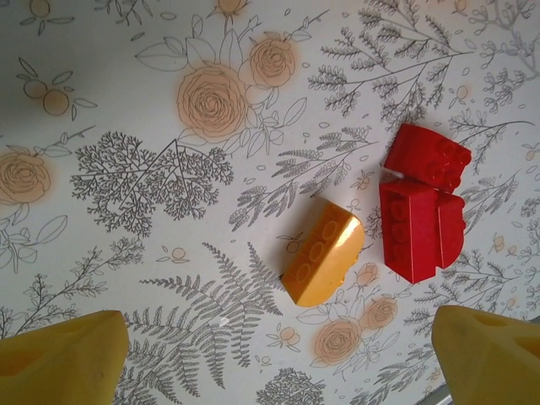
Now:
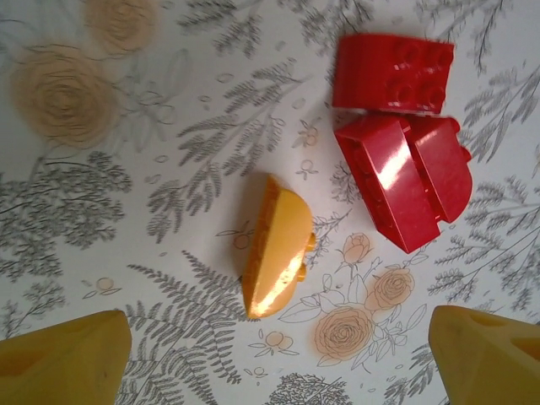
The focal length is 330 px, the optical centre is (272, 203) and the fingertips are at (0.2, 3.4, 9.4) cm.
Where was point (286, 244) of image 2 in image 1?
[341, 255]
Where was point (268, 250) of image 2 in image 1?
[328, 257]
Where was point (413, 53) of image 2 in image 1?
[449, 149]
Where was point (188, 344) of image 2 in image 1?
[221, 322]
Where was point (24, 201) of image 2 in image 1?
[148, 168]
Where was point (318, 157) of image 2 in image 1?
[364, 199]
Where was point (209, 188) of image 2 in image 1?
[285, 199]
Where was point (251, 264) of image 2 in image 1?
[295, 266]
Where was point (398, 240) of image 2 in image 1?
[407, 273]
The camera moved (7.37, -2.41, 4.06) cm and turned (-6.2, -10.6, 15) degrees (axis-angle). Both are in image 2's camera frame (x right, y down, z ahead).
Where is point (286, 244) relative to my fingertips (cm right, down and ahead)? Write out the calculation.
Match in image 1: (341, 255)
Lens distortion: small
Corrected for the turn = (341, 255) rotated by (6.2, 10.6, -15) degrees = (414, 192)
Disparity in x = 414 − 286 = 128 px
Pixels from centre = 414 − 272 = 142 px
Depth = (focal length × move right − pixels from centre × move ahead) ÷ disparity = (330 × 7.37 − 142 × 4.06) ÷ 128 = (2432.1 − 576.52) ÷ 128 = 1855.58 ÷ 128 = 14.5 cm
Right of the camera = (x − centre x) × depth ÷ focal length = (286 − 272) × 14.5 ÷ 330 = 0.6 cm
Down from the camera = (y − centre y) × depth ÷ focal length = (244 − 203) × 14.5 ÷ 330 = 1.8 cm
Offset = (right, down, depth) − fingertips = (0.6, 1.8, 14.5) − (0.2, 3.4, 9.4) = (0.4, -1.6, 5.1) cm
Would closing now pinch that exact spot? no
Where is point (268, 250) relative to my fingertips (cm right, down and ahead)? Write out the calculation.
Match in image 1: (328, 257)
Lens distortion: small
Corrected for the turn = (328, 257) rotated by (6.2, 10.6, -15) degrees = (400, 198)
Disparity in x = 400 − 268 = 132 px
Pixels from centre = 400 − 272 = 128 px
Depth = (focal length × move right − pixels from centre × move ahead) ÷ disparity = (330 × 7.37 − 128 × 4.06) ÷ 132 = (2432.1 − 519.68) ÷ 132 = 1912.42 ÷ 132 = 14.5 cm
Right of the camera = (x − centre x) × depth ÷ focal length = (268 − 272) × 14.5 ÷ 330 = -0.2 cm
Down from the camera = (y − centre y) × depth ÷ focal length = (250 − 203) × 14.5 ÷ 330 = 2.1 cm
Offset = (right, down, depth) − fingertips = (-0.2, 2.1, 14.5) − (0.2, 3.4, 9.4) = (-0.4, -1.3, 5.1) cm
Would closing now pinch that exact spot? no
